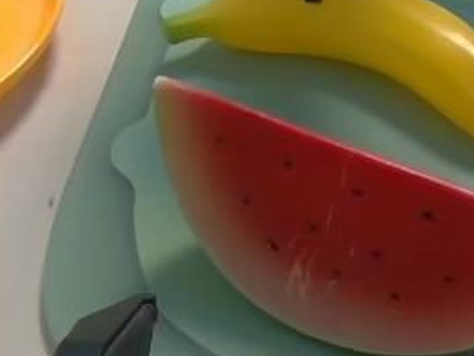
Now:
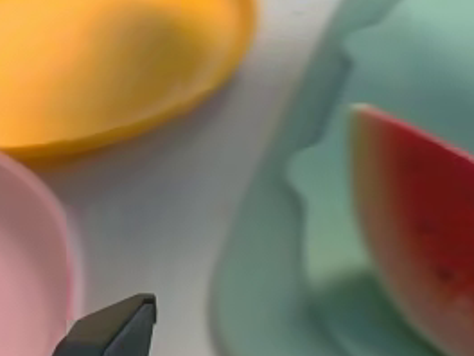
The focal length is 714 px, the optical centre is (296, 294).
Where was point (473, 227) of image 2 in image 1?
[292, 193]
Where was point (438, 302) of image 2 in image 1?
[272, 274]
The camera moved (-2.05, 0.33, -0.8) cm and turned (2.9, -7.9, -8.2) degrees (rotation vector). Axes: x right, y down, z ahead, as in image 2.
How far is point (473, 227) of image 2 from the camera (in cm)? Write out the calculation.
Same point in image 1: (292, 193)
Lens distortion: small
Without the rotation = (292, 193) rotated by (-2.9, 7.9, 8.2) degrees = (402, 236)
Shift in x = 402 - 473 = -71 px
Pixels from centre = 402 - 296 = 106 px
Depth = (focal length · move right - pixels from centre · move ahead) / shift = (714 · (-2.05) - 106 · (-0.8)) / (-71) = (-1463.7 - (-84.8)) / (-71) = -1378.9 / (-71) = 19.4 cm
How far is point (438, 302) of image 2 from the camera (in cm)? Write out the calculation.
Same point in image 1: (272, 274)
Lens distortion: small
Without the rotation = (272, 274) rotated by (-2.9, 7.9, 8.2) degrees = (371, 314)
Shift in x = 371 - 438 = -67 px
Pixels from centre = 371 - 296 = 75 px
Depth = (focal length · move right - pixels from centre · move ahead) / shift = (714 · (-2.05) - 75 · (-0.8)) / (-67) = (-1463.7 - (-60)) / (-67) = -1403.7 / (-67) = 21.0 cm
